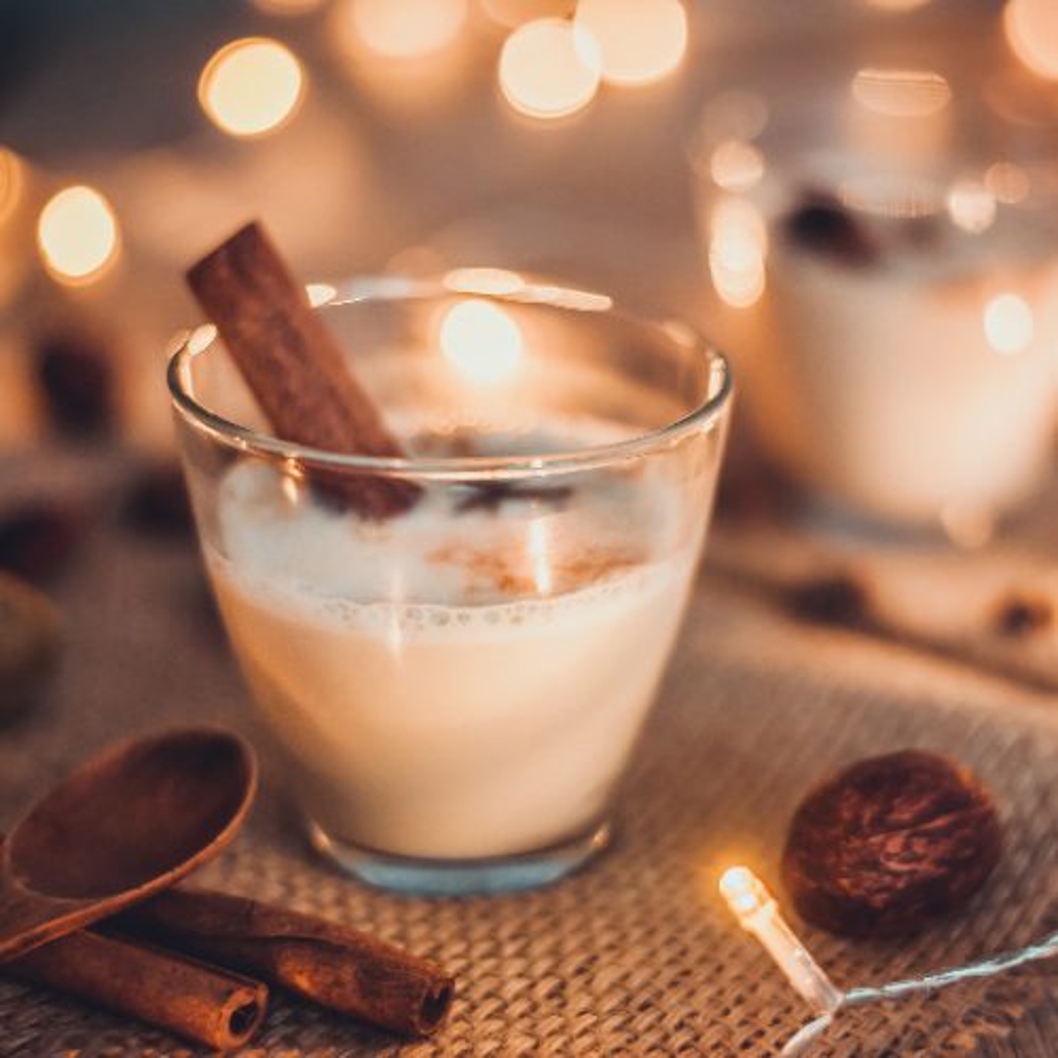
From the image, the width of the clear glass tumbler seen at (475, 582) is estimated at 8 cm.
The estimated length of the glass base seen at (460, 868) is 4 cm.
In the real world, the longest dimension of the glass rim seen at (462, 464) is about 7 cm.
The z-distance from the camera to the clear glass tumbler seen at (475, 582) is 30 cm.
